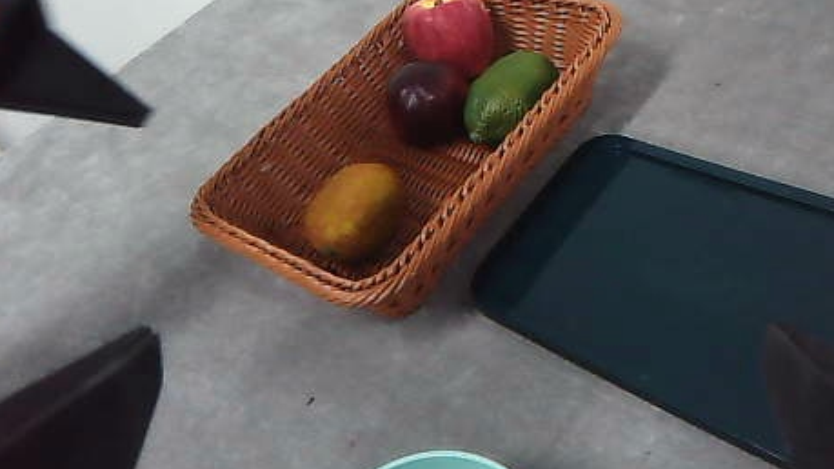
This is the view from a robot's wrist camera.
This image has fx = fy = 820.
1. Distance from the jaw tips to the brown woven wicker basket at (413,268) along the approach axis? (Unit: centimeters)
30.5
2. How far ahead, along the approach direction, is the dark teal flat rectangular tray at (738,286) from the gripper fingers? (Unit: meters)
0.296
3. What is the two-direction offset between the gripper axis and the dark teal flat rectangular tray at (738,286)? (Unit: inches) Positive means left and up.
[-6.1, -6.4]
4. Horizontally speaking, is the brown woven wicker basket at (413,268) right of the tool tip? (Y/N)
N
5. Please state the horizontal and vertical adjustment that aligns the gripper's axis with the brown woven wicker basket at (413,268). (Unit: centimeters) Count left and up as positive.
[2.8, -15.6]
